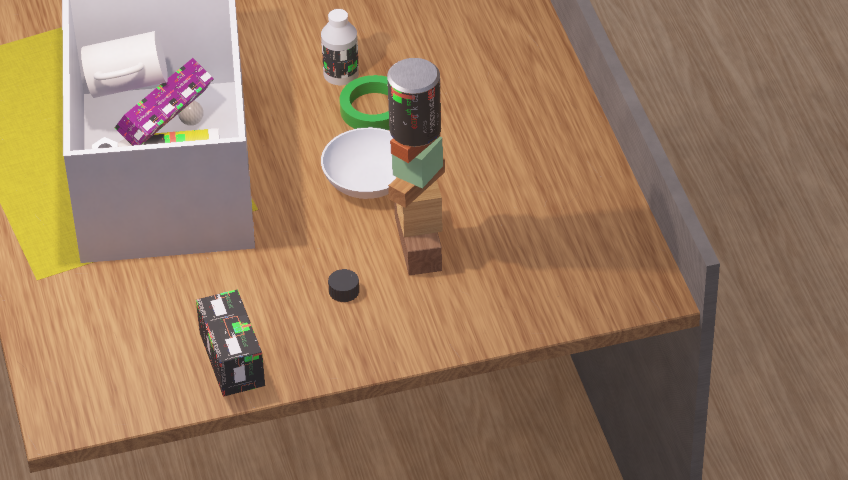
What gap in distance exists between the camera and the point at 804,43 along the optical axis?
5388 millimetres

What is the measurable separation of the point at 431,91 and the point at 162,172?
42.4 centimetres

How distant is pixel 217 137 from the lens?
410.7cm

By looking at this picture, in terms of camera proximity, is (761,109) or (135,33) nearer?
(135,33)

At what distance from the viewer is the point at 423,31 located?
4.368 m

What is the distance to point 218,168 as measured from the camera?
12.812 feet

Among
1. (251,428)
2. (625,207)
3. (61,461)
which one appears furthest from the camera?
(251,428)

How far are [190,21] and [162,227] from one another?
384 mm

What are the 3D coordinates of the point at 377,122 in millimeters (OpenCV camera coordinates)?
(-72, -182, 4187)

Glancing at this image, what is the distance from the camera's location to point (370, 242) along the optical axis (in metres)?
4.034

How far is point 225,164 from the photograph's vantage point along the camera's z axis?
3.901 metres

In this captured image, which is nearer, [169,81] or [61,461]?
[61,461]

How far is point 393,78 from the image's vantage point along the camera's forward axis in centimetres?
377.5

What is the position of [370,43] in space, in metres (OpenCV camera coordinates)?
(-0.086, -0.316, 4.350)

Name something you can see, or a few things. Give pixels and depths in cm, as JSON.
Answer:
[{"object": "ball", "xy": [191, 114], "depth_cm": 418.8}, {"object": "box", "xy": [164, 103], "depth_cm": 410.6}]

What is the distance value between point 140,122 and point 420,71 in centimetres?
51.0

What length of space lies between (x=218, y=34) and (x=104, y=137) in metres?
0.262

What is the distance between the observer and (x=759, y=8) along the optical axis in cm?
546.6
